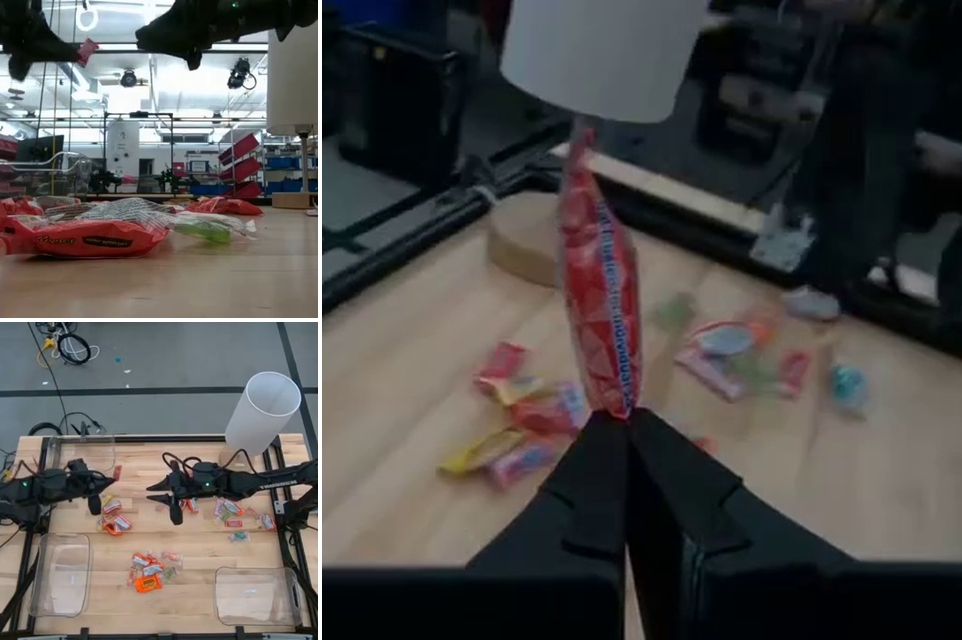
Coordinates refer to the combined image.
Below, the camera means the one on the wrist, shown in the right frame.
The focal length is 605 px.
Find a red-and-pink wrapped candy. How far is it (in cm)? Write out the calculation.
Pixel: (598, 274)
Opposite edges: (562, 276), (636, 271)
Span in the image = √((636 - 562)² + (276 - 271)²) = 74 px
Physical span ≈ 1.3 cm
Depth = focal length × physical span / span in the image = 605 × 1.3 / 74 = 10.6 cm
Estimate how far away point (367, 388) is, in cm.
43.8
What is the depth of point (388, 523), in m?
0.355
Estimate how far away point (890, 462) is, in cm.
47.9
